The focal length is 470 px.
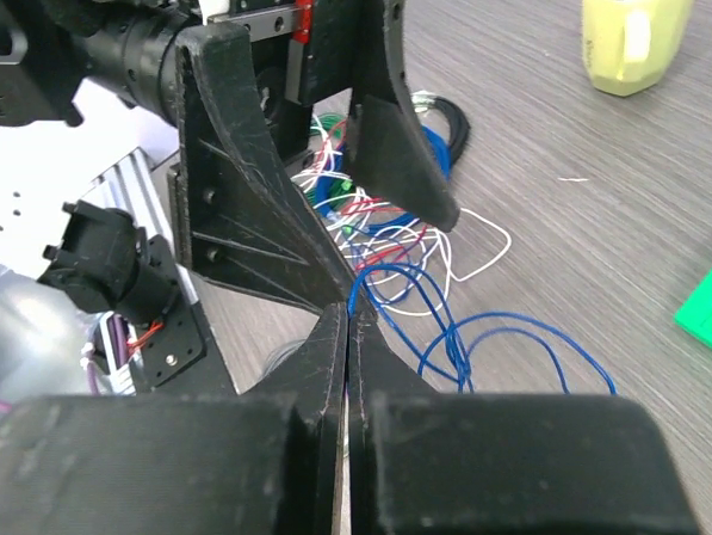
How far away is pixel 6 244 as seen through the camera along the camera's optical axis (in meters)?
0.382

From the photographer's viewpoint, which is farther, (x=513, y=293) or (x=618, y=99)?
(x=618, y=99)

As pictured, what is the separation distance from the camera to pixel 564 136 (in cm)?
44.9

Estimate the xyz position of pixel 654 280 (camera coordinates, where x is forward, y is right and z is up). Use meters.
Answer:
(0.358, 0.231, -0.010)

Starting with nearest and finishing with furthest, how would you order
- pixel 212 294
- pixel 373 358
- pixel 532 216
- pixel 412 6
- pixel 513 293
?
pixel 373 358
pixel 513 293
pixel 532 216
pixel 212 294
pixel 412 6

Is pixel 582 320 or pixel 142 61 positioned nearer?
pixel 142 61

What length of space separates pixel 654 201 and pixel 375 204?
0.253 meters

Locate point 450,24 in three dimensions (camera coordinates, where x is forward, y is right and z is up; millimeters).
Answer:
(591, 120, 311)

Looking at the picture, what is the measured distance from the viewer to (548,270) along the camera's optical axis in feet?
1.290

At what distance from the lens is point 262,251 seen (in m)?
0.187

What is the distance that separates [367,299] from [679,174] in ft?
1.149

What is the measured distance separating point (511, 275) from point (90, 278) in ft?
1.227

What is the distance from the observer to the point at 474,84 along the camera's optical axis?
526 millimetres

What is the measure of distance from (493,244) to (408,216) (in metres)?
0.086

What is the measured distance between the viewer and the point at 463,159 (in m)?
0.481

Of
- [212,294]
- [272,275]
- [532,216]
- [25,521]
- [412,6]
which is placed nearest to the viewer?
[25,521]

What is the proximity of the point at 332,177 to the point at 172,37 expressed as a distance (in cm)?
31.8

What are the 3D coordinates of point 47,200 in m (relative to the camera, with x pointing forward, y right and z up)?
(0.405, -0.271, 0.059)

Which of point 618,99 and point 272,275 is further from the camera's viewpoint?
point 618,99

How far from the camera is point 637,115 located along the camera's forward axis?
1.415ft

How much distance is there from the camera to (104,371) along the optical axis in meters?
0.523

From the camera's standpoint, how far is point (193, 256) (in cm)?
19.2

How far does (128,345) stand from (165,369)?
7.2cm
